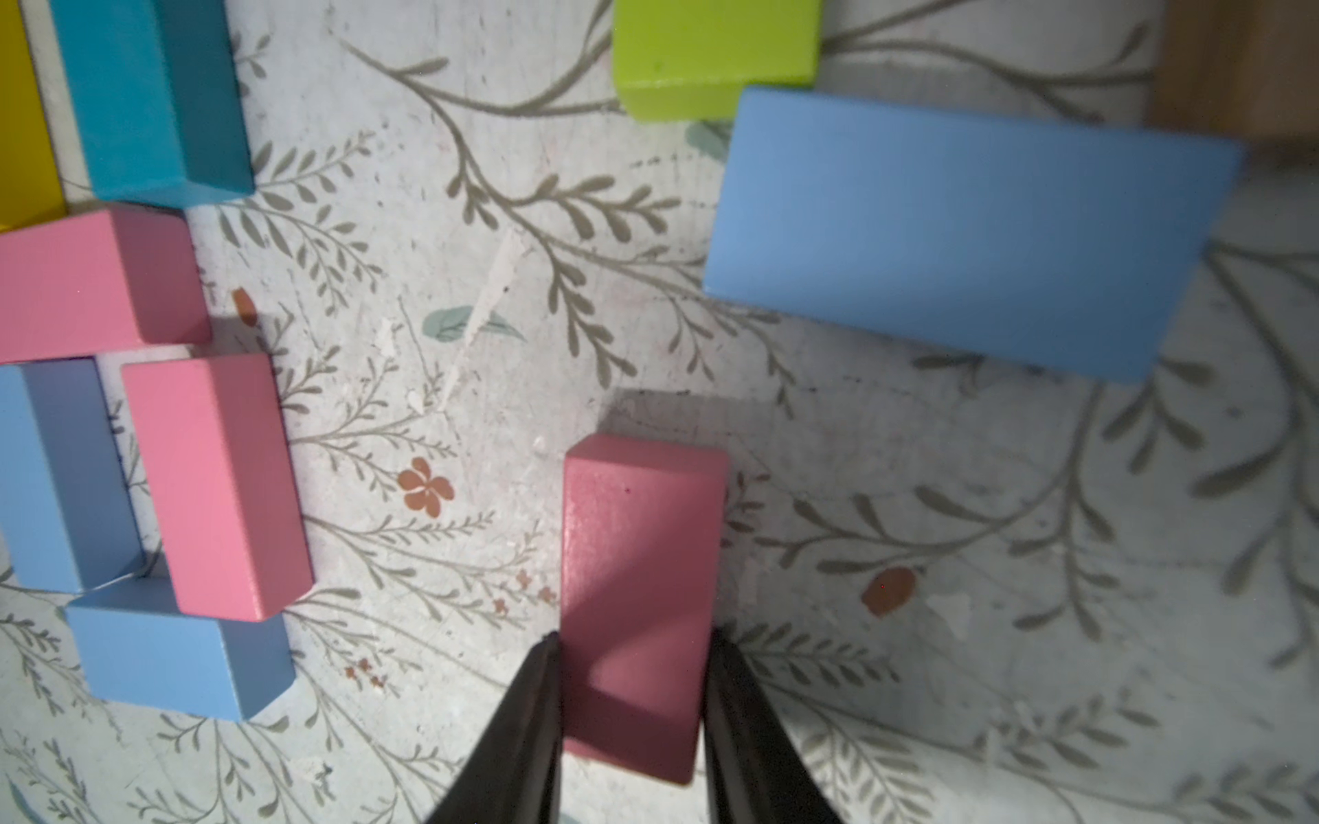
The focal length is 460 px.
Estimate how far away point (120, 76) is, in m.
0.094
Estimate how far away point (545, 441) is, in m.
0.101
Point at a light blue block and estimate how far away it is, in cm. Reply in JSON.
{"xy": [148, 61], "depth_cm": 9.2}
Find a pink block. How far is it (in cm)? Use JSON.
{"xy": [643, 490], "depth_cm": 7.9}
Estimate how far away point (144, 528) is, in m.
0.140
